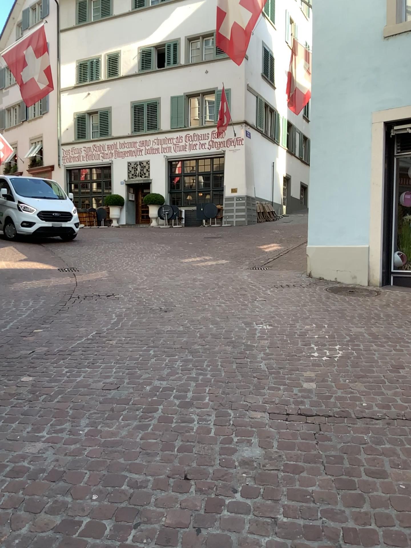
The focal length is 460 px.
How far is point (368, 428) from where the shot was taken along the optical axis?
258cm

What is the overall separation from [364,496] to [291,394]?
106cm

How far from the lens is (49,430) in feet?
8.79

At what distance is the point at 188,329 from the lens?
15.2 feet

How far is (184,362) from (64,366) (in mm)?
976

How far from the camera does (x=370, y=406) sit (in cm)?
283

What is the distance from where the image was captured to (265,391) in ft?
10.2

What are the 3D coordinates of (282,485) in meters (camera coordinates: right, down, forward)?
(0.35, 0.99, 2.11)

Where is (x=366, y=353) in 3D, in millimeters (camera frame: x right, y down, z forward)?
(1329, 673, 3795)

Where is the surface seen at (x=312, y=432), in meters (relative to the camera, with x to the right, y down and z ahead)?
(0.60, 0.90, 2.56)

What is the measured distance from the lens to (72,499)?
6.78 feet

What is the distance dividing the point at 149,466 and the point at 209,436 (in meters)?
0.41

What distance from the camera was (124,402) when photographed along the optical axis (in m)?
3.02

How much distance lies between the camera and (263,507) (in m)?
1.97

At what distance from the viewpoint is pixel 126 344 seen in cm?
422

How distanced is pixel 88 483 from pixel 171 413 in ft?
2.54
